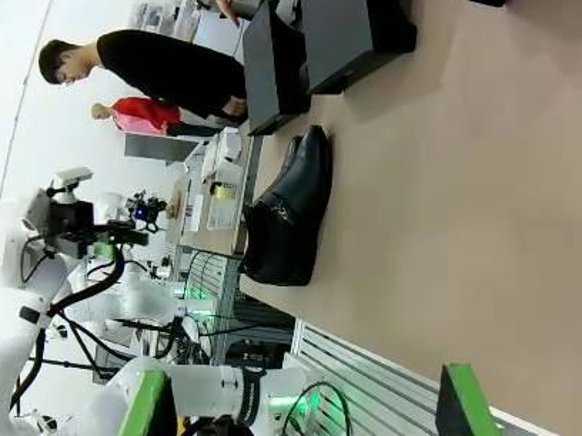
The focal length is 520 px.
What's the distance to the bench at pixel (545,217) from the camera position?
Options: 1851 mm | 647 mm | 1094 mm | 383 mm

383 mm

Could you estimate how far the surface at (484,43) is from the camera?
Options: 1081 mm | 5153 mm | 495 mm | 2361 mm

495 mm

How far away does the surface at (100,96) sit from the point where this was shot?
Options: 9748 mm | 4906 mm | 38476 mm | 19366 mm

4906 mm

i need the depth for the surface at (537,93)
Options: 411 mm | 771 mm

411 mm

I'm wondering how far the bench at pixel (545,217) is from the surface at (101,103).
Options: 16792 mm | 11306 mm | 7612 mm | 5125 mm

5125 mm

Depth of the surface at (101,103) from the viewer?
Options: 9662 mm | 19021 mm | 4908 mm | 2493 mm

4908 mm

